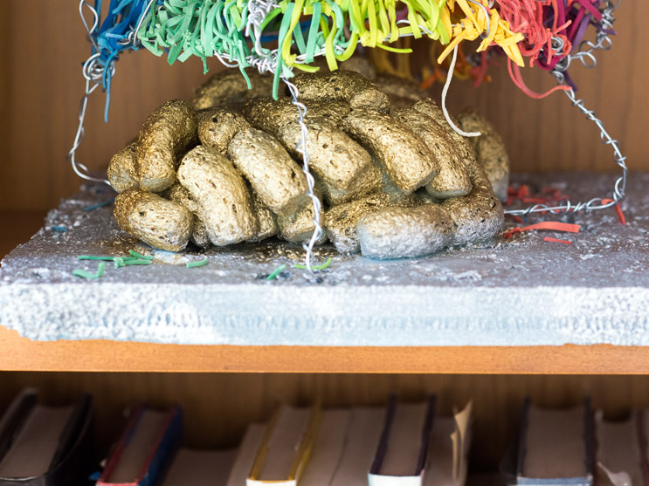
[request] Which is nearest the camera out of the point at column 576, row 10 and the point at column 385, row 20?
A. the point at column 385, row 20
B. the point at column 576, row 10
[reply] A
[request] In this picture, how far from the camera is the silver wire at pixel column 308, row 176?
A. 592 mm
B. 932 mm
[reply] A
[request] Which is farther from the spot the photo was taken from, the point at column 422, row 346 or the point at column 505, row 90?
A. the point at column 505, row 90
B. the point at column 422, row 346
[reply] A
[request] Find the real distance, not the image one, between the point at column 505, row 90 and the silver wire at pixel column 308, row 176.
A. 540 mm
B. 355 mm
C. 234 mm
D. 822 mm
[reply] C
